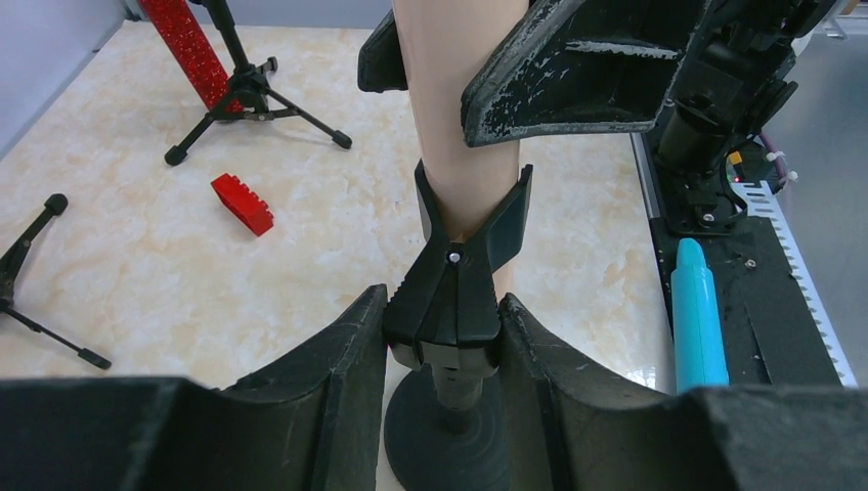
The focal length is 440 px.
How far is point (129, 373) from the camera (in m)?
0.35
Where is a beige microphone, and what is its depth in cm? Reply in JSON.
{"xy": [438, 92], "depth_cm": 11.7}
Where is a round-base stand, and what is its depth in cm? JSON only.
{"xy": [442, 442], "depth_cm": 31.2}
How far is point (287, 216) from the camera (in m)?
0.44
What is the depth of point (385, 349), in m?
0.13
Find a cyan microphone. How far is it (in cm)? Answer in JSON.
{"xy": [699, 317], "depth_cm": 34.0}
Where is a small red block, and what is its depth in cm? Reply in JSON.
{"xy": [244, 203], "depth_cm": 41.3}
